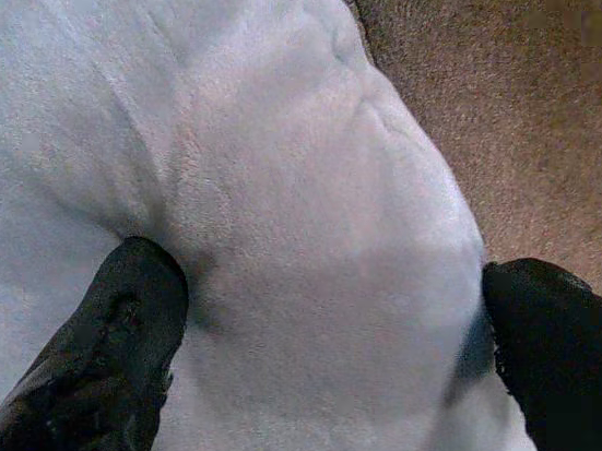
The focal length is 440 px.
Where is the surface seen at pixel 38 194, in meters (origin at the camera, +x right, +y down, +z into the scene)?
(-0.052, -0.006, 0.087)

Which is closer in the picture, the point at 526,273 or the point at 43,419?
the point at 43,419

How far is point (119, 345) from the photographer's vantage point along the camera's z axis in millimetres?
66

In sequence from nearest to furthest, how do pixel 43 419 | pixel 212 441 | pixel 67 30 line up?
pixel 43 419, pixel 67 30, pixel 212 441

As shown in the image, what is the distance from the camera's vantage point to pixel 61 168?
0.269ft

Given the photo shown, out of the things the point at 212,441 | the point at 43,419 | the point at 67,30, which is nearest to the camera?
the point at 43,419

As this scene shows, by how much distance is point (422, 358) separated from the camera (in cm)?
9.1

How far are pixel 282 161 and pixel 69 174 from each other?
0.040 metres

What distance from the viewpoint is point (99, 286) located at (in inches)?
2.87

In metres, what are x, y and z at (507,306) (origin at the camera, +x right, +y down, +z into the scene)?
(0.041, 0.016, 0.087)

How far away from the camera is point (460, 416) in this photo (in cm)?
9.5

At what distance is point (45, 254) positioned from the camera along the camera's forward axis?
9.5 centimetres

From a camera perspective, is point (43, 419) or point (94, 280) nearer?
point (43, 419)

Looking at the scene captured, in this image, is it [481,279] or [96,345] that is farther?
[481,279]

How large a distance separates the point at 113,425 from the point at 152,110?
5.1 cm

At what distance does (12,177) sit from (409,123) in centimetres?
8.1

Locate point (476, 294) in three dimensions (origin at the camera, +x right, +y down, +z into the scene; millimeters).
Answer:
(37, 14, 91)

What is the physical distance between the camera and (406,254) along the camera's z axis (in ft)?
0.281

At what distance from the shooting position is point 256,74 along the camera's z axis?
0.268ft

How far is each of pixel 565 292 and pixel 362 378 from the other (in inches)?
1.66

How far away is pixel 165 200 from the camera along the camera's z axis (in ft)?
0.272

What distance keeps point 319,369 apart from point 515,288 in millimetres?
42
